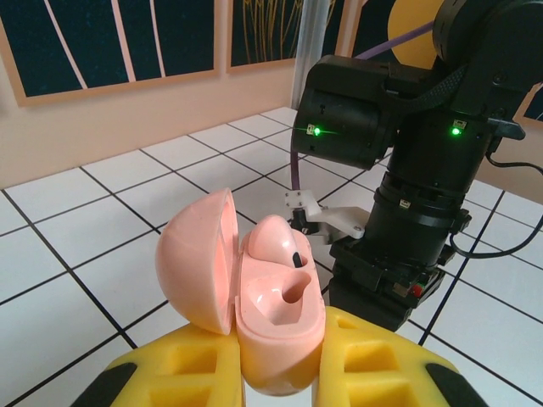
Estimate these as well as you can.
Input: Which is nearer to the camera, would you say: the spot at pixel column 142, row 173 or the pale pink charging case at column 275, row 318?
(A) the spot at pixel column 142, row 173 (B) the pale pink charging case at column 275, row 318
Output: (B)
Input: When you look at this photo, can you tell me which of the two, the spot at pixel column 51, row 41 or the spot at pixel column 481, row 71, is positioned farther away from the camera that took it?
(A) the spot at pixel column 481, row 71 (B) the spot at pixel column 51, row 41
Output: (B)
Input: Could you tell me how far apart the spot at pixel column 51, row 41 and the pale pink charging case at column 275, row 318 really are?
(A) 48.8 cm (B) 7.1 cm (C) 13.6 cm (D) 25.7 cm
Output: (A)
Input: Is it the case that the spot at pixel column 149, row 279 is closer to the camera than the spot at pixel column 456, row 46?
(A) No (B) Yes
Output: (A)
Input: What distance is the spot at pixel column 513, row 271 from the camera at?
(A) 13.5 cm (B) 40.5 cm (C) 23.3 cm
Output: (B)
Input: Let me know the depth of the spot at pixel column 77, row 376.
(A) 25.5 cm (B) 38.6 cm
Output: (A)
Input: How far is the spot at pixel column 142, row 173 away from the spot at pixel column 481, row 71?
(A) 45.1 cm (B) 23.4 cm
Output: (A)
